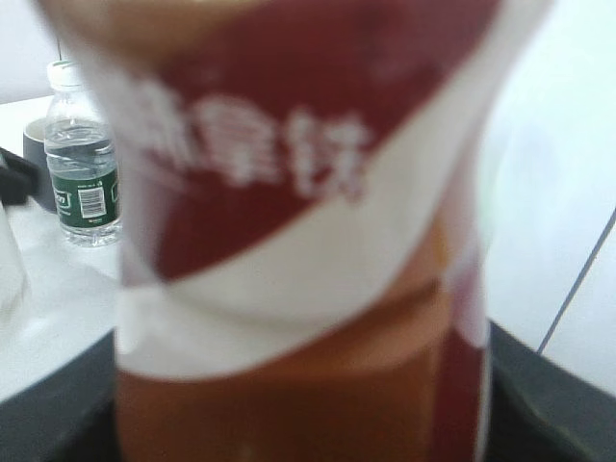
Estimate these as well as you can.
- Camera-wise, pixel x=2, y=48 or the green label at x=90, y=200, which is closer?
a. pixel x=2, y=48
b. the green label at x=90, y=200
- b
- Estimate how far from the lens pixel x=538, y=261 is.
a. 40.0 centimetres
b. 22.8 centimetres
c. 13.0 centimetres
- a
- Guess how far pixel x=597, y=181 is from the lens.
a. 35.4 centimetres
b. 16.6 centimetres
- a
- How far back from the lens is pixel x=580, y=334?
a. 24.7 centimetres
b. 16.1 centimetres
c. 37.9 centimetres
d. 10.5 centimetres
- c
- Checking: how far is pixel x=11, y=359 from my camera right now?
a. 14.7 centimetres
b. 32.0 centimetres
- b
- what depth is pixel x=76, y=191 at
a. 146.7 centimetres
b. 39.7 centimetres
c. 76.3 centimetres
d. 20.6 centimetres
- b
